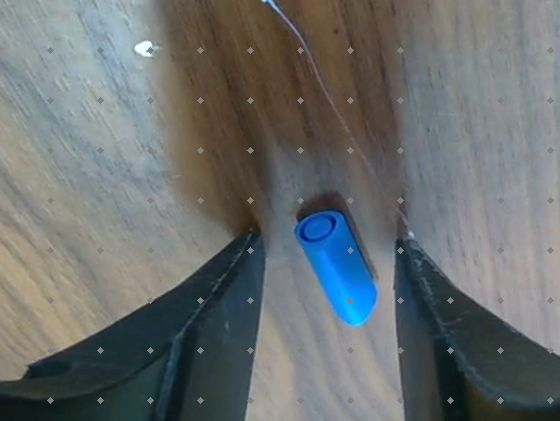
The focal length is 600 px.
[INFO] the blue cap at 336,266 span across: 1.3 centimetres
